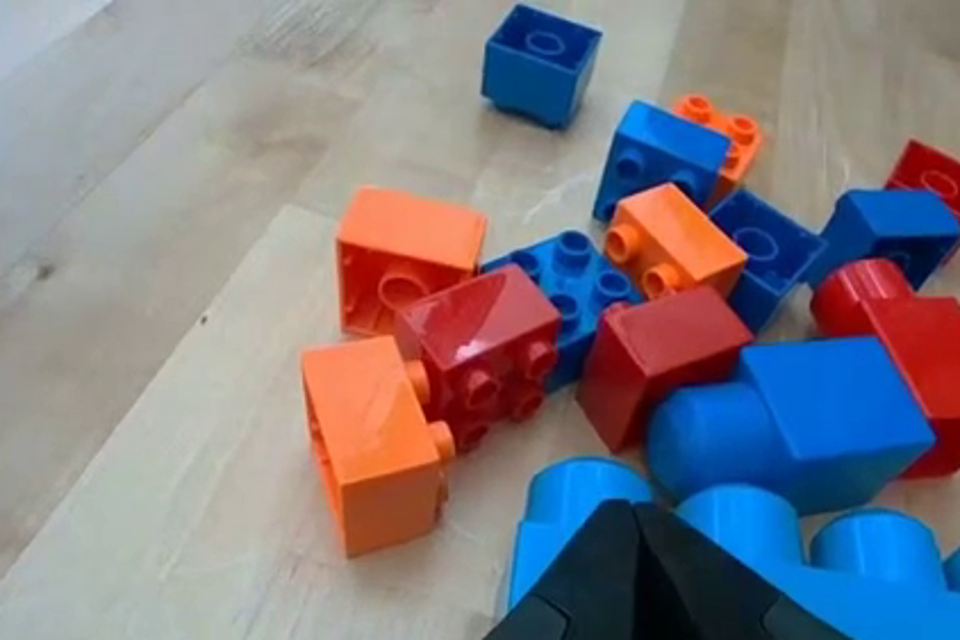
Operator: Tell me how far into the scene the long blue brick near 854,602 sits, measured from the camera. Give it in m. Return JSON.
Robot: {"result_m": 0.136}
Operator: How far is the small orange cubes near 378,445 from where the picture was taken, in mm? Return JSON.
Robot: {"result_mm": 137}
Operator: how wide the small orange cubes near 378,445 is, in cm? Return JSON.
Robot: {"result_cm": 2.4}
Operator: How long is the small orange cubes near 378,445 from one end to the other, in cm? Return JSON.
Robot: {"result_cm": 4.3}
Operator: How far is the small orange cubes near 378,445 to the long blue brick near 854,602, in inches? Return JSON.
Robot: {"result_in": 3.6}
